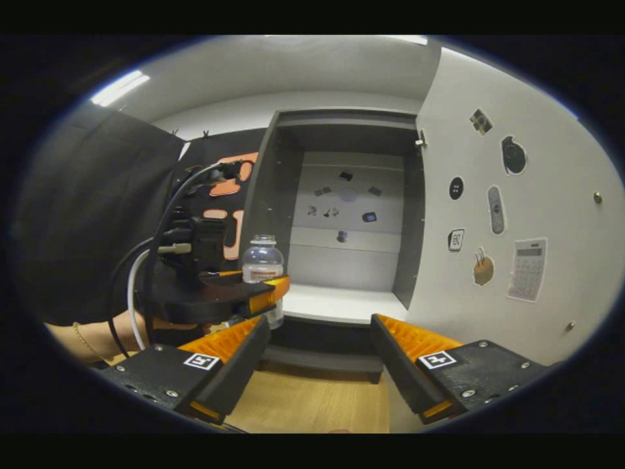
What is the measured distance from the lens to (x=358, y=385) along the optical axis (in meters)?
0.384

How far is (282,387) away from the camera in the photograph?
0.367 m

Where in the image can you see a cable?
(152,260)

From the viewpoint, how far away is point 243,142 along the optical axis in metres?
0.878

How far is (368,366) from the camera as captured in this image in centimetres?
39.8

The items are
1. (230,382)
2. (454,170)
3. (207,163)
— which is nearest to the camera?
(230,382)

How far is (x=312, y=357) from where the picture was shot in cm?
43.6

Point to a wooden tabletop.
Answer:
(305, 404)

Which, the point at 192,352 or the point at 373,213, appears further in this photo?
the point at 373,213

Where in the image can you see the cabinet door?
(519,208)

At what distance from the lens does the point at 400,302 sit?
44.0 cm

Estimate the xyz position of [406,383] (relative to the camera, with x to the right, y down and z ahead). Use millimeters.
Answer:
(42, 77, 64)

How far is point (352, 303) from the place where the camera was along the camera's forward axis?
17.27 inches

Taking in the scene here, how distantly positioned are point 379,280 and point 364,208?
0.248m

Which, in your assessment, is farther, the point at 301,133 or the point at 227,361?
the point at 301,133

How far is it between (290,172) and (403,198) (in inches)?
13.71

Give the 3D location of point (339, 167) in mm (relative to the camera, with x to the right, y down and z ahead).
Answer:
(86, -246, 632)

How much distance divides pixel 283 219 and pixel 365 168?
0.323 meters

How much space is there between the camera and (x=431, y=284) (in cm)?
26.9

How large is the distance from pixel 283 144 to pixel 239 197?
429 mm
